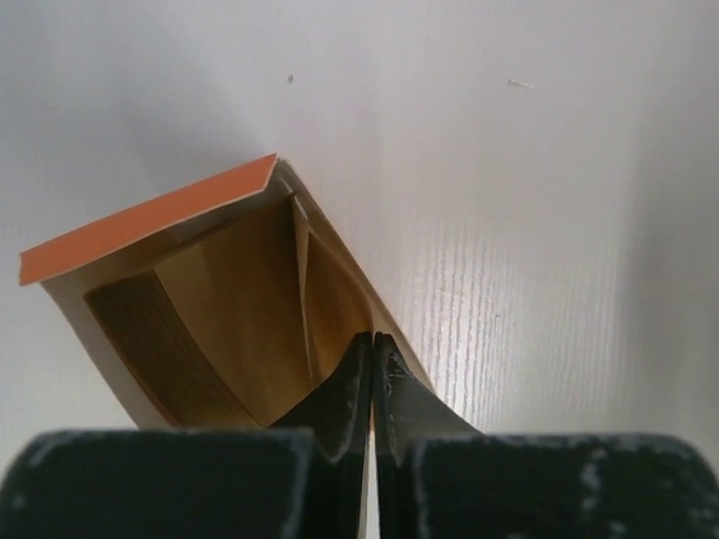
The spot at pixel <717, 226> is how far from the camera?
0.27 meters

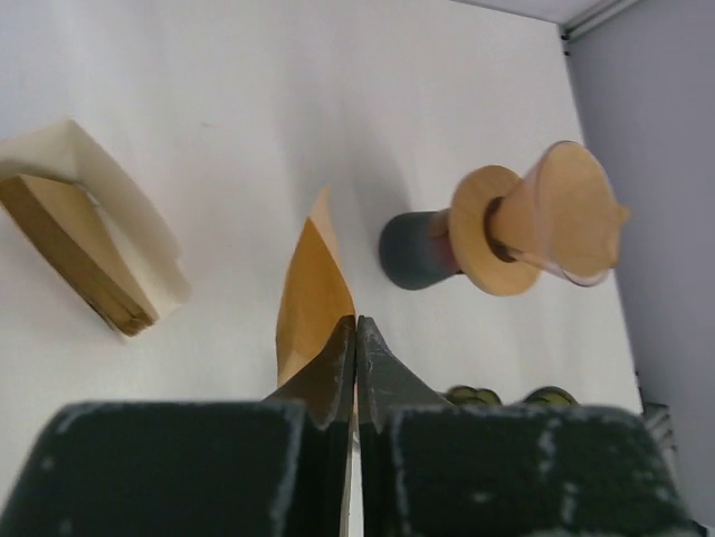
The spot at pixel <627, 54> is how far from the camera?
0.75 meters

